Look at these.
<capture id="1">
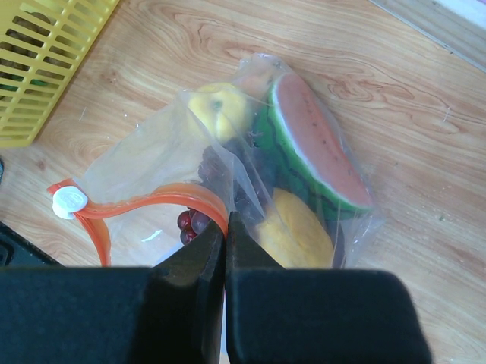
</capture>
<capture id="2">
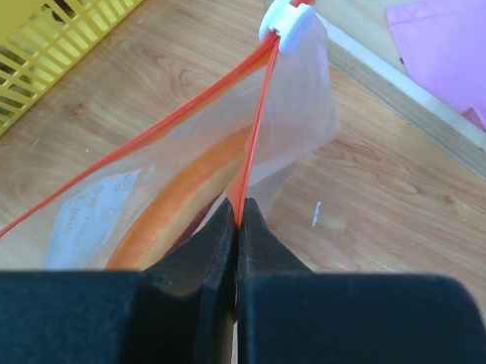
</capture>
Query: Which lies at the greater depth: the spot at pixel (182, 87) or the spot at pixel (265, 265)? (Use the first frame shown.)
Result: spot at pixel (182, 87)
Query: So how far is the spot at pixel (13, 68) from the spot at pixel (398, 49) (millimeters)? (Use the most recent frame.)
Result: 418
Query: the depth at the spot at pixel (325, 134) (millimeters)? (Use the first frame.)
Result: 279
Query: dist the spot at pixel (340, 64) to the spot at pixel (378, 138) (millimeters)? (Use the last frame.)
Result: 92
